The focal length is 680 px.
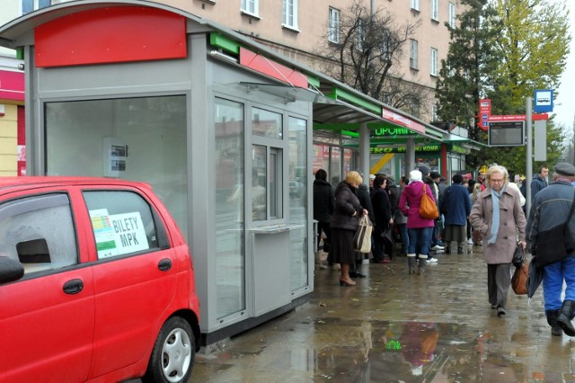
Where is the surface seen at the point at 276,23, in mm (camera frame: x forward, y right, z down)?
(24078, -395, -5897)

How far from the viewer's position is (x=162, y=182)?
727 centimetres

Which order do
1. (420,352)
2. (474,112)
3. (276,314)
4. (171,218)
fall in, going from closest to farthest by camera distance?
(171,218)
(420,352)
(276,314)
(474,112)

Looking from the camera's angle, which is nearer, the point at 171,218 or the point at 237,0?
the point at 171,218

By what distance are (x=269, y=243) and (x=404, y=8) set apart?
28549mm

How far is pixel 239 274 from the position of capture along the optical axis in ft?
23.5

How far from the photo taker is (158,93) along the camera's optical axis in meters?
6.58

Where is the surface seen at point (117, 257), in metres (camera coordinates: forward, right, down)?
(4.68, -1.16, 0.45)

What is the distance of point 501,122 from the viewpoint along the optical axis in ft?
55.0

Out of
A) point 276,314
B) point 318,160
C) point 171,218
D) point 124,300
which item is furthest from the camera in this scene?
point 318,160

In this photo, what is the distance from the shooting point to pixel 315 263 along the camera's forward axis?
1314 centimetres

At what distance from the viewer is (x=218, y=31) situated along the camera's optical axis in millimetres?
6379

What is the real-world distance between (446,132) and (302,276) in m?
10.6

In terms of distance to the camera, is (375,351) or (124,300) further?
(375,351)

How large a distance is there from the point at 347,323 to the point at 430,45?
104 ft

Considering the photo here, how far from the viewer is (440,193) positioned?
15672 mm

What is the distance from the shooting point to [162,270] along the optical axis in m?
5.08

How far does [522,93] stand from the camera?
33750mm

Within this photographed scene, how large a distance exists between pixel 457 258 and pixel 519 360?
8428 millimetres

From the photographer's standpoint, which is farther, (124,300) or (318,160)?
(318,160)

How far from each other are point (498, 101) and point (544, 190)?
1011 inches

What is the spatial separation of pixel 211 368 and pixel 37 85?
3441 millimetres

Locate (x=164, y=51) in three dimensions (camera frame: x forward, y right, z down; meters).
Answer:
(6.49, -1.16, -1.33)
